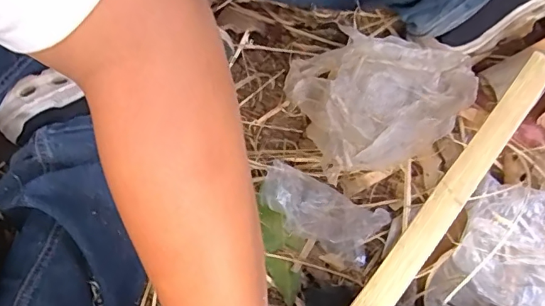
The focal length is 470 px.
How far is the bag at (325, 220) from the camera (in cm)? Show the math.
Edges: (266, 171), (386, 228)
Physical size ≈ 13.8 cm
Size in the image = sqrt((386 - 266)^2 + (228 - 171)^2) = 133 px
Depth = focal length * physical size / size in the image = 470 * 13.8 / 133 = 48.8 cm
